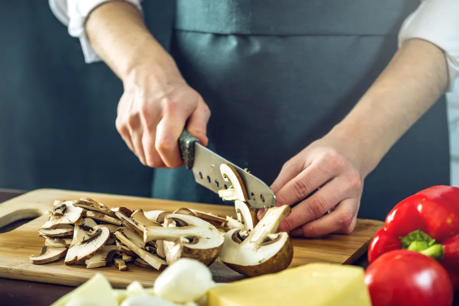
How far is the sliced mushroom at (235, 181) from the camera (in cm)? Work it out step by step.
Opposite edges: (227, 163), (227, 200)
Actual size ≈ 3.6 cm
Size in the image = 200 - 163 = 37 px
Focal length ≈ 940 px
Distance = focal length · actual size / size in the image = 940 · 3.6 / 37 = 91.5 cm
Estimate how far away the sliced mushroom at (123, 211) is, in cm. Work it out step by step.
Opposite edges: (110, 208), (130, 216)
Actual size ≈ 2.0 cm
Size in the image = √((130 - 110)² + (216 - 208)²) = 22 px
Distance = focal length · actual size / size in the image = 940 · 2.0 / 22 = 85.5 cm
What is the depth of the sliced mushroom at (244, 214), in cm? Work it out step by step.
Opposite edges: (242, 201), (249, 231)
Actual size ≈ 3.0 cm
Size in the image = √((249 - 242)² + (231 - 201)²) = 31 px
Distance = focal length · actual size / size in the image = 940 · 3.0 / 31 = 91.0 cm
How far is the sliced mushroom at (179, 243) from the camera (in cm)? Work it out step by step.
Opposite edges: (143, 237), (224, 240)
Actual size ≈ 7.0 cm
Size in the image = √((224 - 143)² + (240 - 237)²) = 81 px
Distance = focal length · actual size / size in the image = 940 · 7.0 / 81 = 81.2 cm
